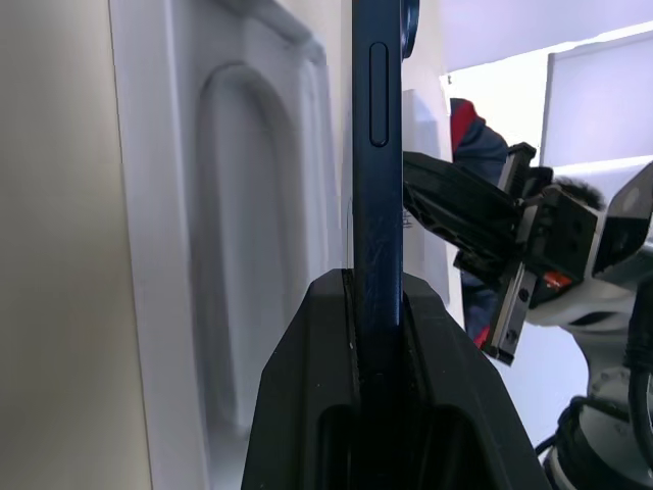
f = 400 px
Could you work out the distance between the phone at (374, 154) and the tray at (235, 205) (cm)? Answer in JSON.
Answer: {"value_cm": 8.3}
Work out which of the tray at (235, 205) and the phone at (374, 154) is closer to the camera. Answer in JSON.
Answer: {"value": "phone"}
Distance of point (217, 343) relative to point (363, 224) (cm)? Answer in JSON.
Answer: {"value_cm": 7.7}
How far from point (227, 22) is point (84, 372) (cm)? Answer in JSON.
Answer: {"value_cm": 12.7}
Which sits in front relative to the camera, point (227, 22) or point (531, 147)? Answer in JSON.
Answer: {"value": "point (227, 22)"}
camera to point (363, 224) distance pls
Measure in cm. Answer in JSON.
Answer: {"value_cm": 7.4}
